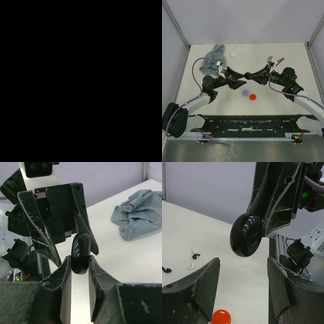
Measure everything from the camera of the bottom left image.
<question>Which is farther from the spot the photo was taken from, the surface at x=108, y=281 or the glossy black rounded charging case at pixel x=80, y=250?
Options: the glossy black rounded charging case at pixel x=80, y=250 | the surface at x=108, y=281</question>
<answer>the glossy black rounded charging case at pixel x=80, y=250</answer>
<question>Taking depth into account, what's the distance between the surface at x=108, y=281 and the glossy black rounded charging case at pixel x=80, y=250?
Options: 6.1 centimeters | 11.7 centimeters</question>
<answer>6.1 centimeters</answer>
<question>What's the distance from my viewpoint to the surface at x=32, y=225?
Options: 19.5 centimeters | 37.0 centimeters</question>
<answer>19.5 centimeters</answer>
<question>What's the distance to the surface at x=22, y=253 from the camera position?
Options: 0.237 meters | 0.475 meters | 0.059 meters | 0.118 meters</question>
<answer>0.475 meters</answer>
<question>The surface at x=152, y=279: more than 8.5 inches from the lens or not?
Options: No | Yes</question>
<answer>Yes</answer>
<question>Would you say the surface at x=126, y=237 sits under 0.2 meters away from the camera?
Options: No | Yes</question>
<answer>No</answer>
